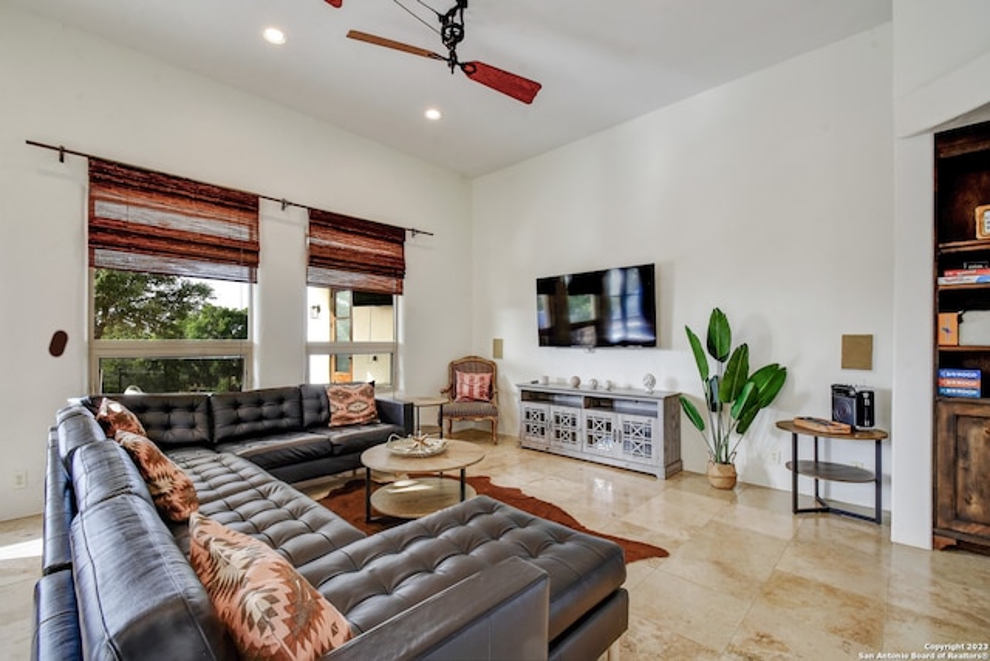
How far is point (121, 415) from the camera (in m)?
2.422
